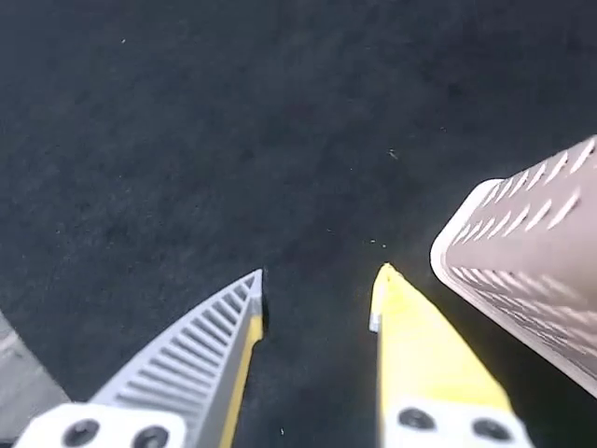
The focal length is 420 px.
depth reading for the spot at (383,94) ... 27 centimeters
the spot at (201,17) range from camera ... 28 centimeters
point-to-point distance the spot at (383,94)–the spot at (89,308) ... 23 centimeters
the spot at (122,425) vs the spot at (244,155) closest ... The spot at (122,425)
